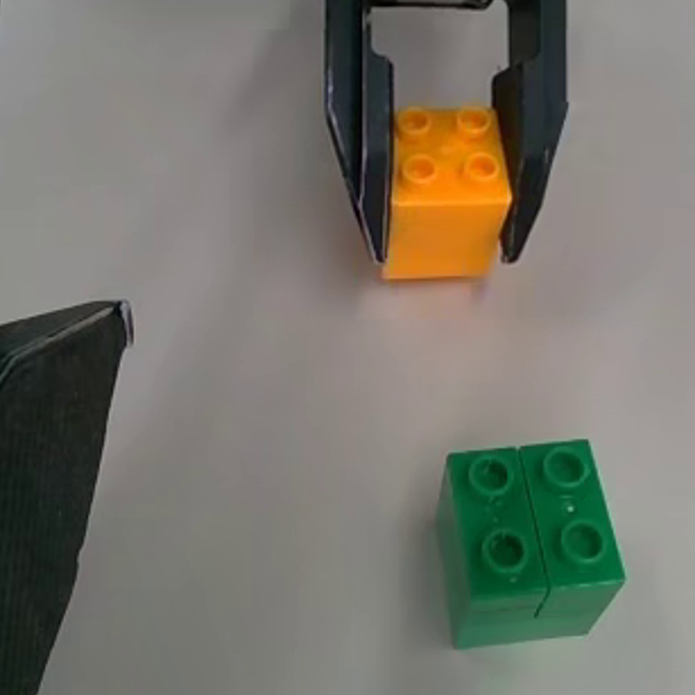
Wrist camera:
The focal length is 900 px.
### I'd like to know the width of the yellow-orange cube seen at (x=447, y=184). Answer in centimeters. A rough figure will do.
About 3 centimeters.

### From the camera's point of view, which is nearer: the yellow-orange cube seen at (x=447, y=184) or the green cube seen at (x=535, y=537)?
The green cube.

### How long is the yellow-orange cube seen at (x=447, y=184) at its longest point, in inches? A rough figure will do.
About 2 inches.

